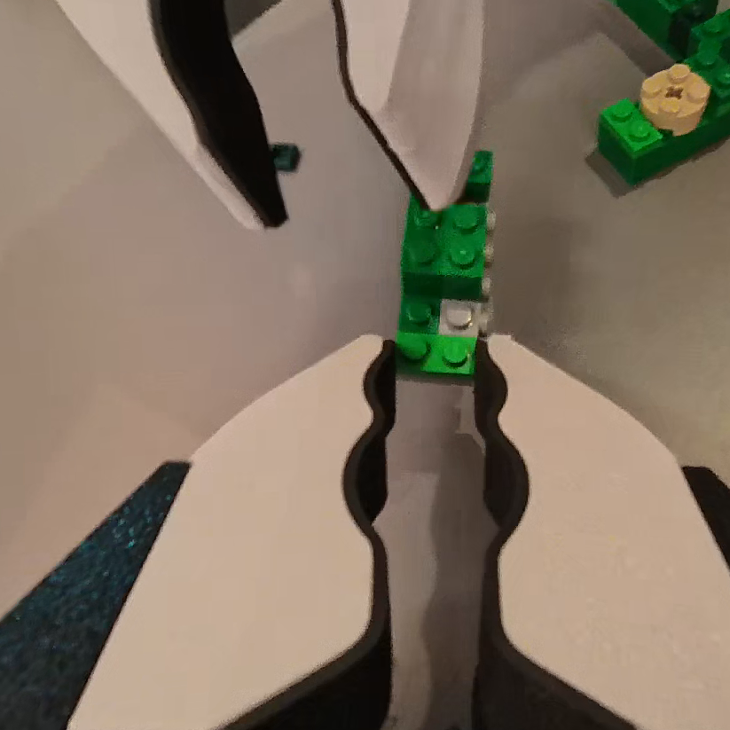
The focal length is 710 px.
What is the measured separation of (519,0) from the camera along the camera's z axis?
0.224m

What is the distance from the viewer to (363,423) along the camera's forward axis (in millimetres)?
103

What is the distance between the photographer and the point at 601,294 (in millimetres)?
172

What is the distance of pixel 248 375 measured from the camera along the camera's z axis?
184 mm

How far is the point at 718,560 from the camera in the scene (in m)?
0.077

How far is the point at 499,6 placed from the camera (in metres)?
0.225

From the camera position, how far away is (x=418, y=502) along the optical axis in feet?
0.521

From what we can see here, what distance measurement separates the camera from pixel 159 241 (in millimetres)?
210
